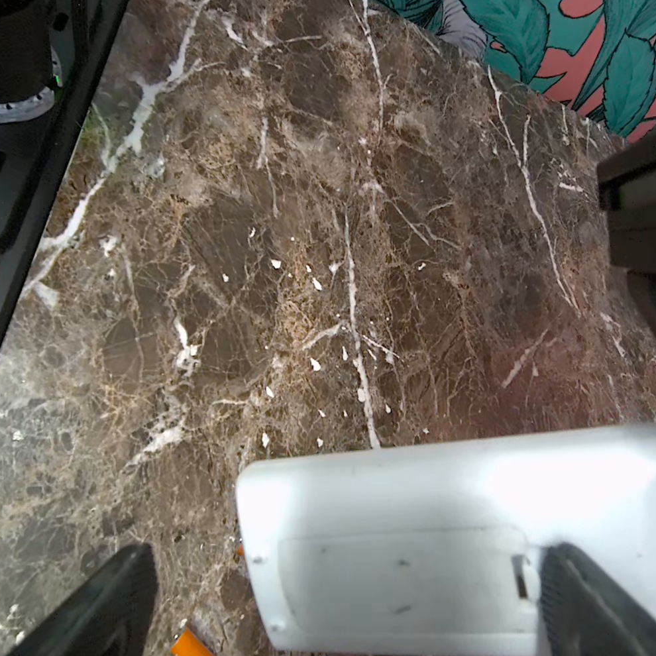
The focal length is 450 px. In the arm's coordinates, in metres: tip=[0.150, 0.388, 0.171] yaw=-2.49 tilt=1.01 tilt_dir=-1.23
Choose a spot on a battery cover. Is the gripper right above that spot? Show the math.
Battery cover: pixel (402, 591)
Going straight down, the gripper lands at: (307, 568)
Error right in the image ≈ 0.019 m
Error up in the image ≈ -0.005 m
Image right, in the arm's axes = (cos(yaw), sin(yaw)) = (cos(-2.49), sin(-2.49)) = (-0.795, -0.606)
Image up, in the arm's axes = (-sin(yaw), cos(yaw)) = (0.606, -0.795)
Move = error right × image right + error up × image up = 0.019 × (-0.795, -0.606) + (-0.005) × (0.606, -0.795) = (-0.018, -0.008) m
Target = tip + move = (0.150, 0.388) + (-0.018, -0.008) = (0.132, 0.380) m
Distance to move = √((-0.018)² + (-0.008)²) = 0.01970 m
Lined up (within 0.02 m)? 0.01970 < 0.02, so yes
